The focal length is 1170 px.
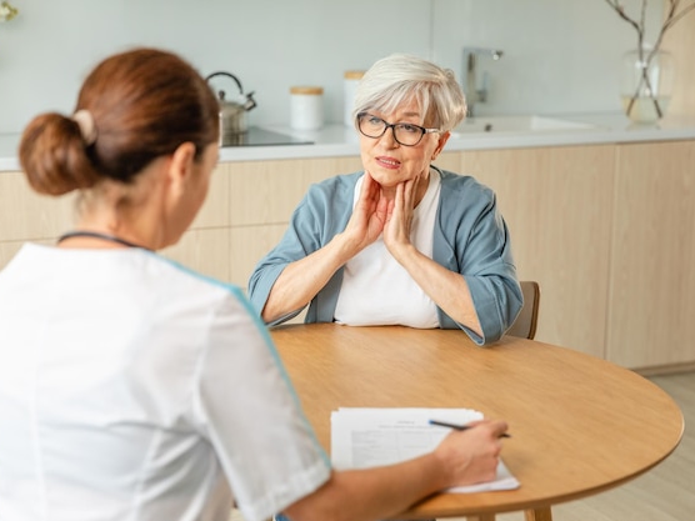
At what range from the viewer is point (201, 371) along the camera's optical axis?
130cm

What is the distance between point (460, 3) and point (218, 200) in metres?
1.41

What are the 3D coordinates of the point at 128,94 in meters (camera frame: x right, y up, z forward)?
(-0.25, 0.19, 1.35)

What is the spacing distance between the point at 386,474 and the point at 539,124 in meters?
3.16

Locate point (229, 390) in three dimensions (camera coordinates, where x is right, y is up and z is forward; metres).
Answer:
(-0.13, -0.15, 1.32)

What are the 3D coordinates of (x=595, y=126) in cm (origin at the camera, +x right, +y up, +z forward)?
(88, 48, 417)

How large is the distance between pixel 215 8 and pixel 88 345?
2.80 m

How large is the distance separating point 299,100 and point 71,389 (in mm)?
2766

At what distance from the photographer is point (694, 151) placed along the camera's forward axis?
163 inches

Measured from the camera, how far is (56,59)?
12.3 feet

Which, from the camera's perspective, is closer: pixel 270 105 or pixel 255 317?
pixel 255 317

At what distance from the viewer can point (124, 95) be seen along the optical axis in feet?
4.45

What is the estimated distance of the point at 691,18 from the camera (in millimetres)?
4561

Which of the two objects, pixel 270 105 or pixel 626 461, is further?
pixel 270 105

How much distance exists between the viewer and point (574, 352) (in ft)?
7.24

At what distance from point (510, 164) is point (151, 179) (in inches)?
104

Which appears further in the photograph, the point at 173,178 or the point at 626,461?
the point at 626,461

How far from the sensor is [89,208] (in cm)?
141

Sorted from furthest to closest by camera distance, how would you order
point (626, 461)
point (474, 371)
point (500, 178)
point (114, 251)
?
point (500, 178)
point (474, 371)
point (626, 461)
point (114, 251)

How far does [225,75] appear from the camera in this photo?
3974 millimetres

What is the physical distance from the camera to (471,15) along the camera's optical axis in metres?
4.40

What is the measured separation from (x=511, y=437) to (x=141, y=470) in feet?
2.08

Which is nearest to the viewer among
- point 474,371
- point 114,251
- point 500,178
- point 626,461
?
point 114,251
